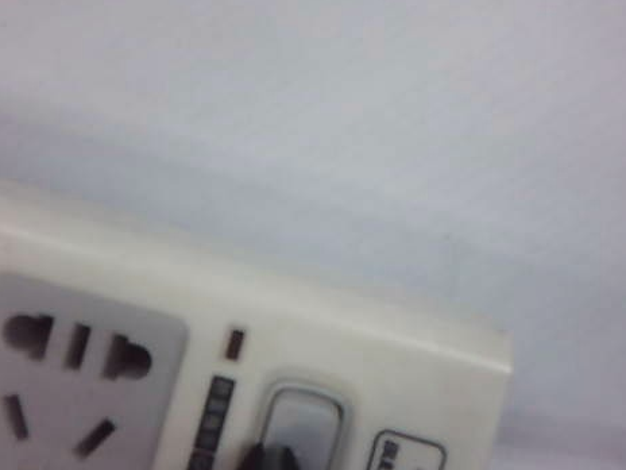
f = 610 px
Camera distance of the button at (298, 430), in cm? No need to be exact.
10 centimetres

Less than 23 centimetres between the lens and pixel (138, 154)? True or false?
true

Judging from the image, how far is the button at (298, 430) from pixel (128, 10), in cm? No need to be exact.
10 centimetres

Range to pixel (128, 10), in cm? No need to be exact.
14 centimetres

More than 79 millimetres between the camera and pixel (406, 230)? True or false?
true

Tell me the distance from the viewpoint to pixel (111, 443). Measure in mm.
102 millimetres

